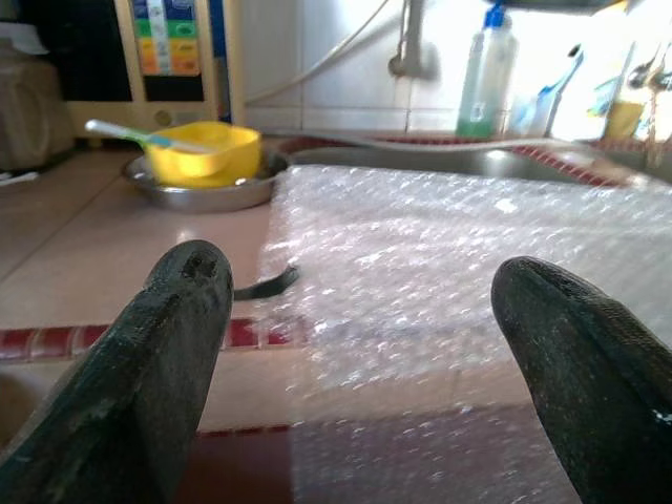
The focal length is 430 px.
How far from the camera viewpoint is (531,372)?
8.6 cm

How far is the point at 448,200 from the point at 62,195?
36.9cm

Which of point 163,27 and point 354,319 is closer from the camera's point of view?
point 354,319

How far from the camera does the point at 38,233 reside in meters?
0.339

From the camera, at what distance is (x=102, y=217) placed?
14.63 inches

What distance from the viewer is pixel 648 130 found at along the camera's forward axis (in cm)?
81.3

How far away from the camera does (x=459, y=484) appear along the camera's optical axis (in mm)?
360

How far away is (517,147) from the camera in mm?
712

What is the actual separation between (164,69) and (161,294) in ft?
1.766

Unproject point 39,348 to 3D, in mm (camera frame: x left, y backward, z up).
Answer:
(165, -231, -55)

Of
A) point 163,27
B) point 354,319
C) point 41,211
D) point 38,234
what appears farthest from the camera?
point 163,27

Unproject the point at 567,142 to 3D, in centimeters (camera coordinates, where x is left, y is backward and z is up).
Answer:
(-40.3, -73.4, 18.8)

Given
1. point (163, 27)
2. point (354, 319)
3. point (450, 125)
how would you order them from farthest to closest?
point (450, 125) > point (163, 27) > point (354, 319)

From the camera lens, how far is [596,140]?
0.777m

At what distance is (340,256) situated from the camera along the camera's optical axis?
282 millimetres

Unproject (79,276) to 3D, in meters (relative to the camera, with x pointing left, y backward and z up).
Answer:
(0.176, -0.285, -0.019)

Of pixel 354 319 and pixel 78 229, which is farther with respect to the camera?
pixel 78 229

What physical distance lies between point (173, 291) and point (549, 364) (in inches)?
2.79

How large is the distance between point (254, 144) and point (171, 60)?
0.690 ft

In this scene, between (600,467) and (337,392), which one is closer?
(600,467)

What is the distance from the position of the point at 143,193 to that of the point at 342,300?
0.234 metres

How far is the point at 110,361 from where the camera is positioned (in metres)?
0.060

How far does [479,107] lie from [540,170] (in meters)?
0.156
